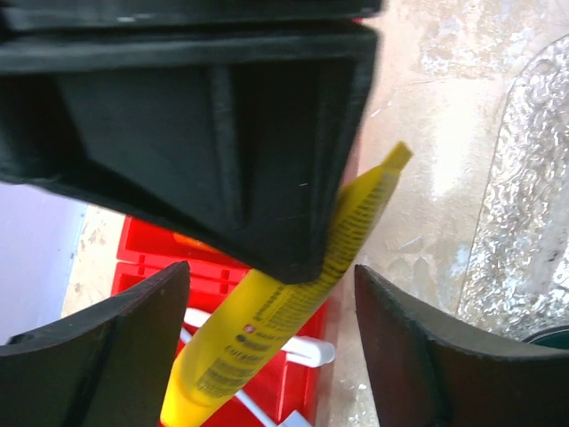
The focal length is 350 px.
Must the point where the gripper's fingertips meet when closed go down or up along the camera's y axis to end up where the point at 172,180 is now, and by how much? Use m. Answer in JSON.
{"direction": "up", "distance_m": 0.032}

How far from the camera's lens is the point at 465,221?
247 millimetres

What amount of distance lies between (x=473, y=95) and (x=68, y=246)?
0.531 metres

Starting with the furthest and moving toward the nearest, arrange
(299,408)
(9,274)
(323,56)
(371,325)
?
(9,274)
(299,408)
(371,325)
(323,56)

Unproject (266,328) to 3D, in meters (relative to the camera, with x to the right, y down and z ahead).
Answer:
(-0.009, 0.040, 0.123)

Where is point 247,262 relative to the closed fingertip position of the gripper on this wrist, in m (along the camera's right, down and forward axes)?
(-0.004, -0.011, -0.047)

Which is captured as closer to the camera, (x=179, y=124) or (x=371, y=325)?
(x=179, y=124)

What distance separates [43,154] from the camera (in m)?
0.062

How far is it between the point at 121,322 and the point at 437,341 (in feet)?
0.246

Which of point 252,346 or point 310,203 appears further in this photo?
point 252,346

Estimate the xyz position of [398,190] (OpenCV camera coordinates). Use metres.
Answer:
(0.086, -0.020, 0.274)

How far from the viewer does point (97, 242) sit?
1.468 ft

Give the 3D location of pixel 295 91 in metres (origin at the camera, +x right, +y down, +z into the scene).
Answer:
(0.001, -0.023, 0.063)

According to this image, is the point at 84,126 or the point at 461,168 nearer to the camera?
the point at 84,126

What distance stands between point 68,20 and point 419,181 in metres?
0.259

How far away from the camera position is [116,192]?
73mm

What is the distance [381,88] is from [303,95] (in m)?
0.260

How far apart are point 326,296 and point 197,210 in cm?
6.3

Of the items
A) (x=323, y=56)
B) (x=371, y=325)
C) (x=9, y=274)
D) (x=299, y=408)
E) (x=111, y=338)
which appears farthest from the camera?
(x=9, y=274)

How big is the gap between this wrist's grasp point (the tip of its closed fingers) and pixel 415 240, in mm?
153

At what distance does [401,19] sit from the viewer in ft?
0.980

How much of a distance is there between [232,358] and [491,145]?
230 mm

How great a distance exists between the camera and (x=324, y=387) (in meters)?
0.274

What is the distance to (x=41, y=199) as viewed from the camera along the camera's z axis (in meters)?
0.457

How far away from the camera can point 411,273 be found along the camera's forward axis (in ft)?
0.849

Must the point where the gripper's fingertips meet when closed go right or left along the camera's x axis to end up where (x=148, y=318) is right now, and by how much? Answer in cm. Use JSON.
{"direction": "left", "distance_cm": 3.4}

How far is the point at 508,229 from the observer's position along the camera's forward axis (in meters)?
0.233
